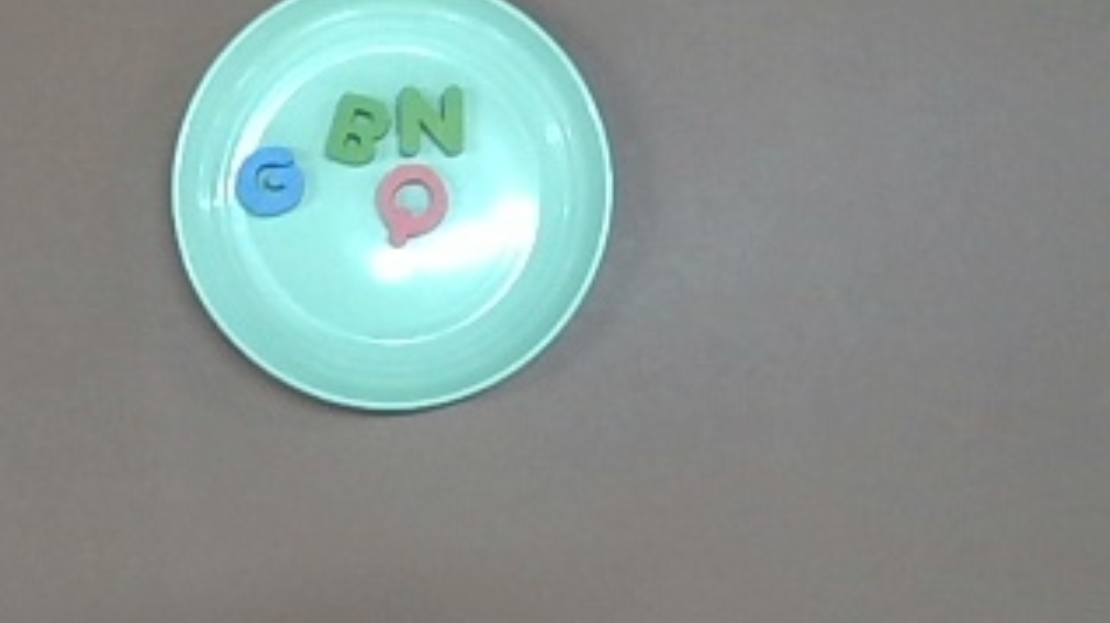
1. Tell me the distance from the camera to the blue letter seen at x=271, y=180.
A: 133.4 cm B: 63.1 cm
B
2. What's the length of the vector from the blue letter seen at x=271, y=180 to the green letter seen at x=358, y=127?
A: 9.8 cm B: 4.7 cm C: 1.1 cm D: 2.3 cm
B
